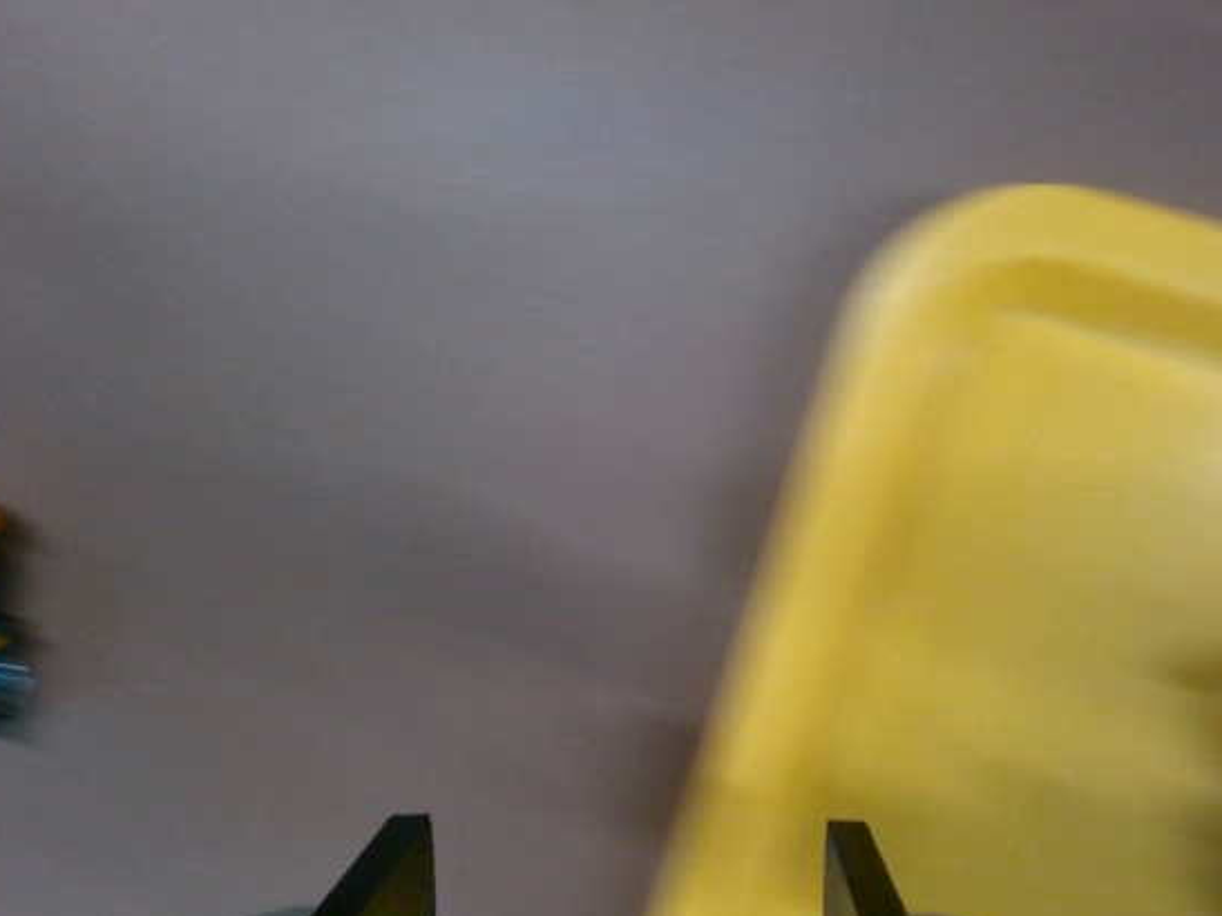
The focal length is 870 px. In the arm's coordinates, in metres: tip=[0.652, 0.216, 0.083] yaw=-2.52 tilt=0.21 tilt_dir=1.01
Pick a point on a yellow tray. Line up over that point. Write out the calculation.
Yellow tray: pixel (1095, 492)
Spot straight below the gripper: (707, 693)
Error right in the image ~ 0.099 m
Error up in the image ~ 0.059 m
Image right, in the arm's axes = (cos(yaw), sin(yaw)) = (cos(-2.52), sin(-2.52)) = (-0.813, -0.582)
Image up, in the arm's axes = (-sin(yaw), cos(yaw)) = (0.582, -0.813)
Move = error right * image right + error up * image up = 0.099 * (-0.813, -0.582) + 0.059 * (0.582, -0.813) = (-0.046, -0.106) m
Goal = tip + move = (0.652, 0.216) + (-0.046, -0.106) = (0.606, 0.110) m
Length of the move = sqrt((-0.046)**2 + (-0.106)**2) = 0.116 m
Lined up to begin with (within 0.02 m)? 0.116 >= 0.02, so no
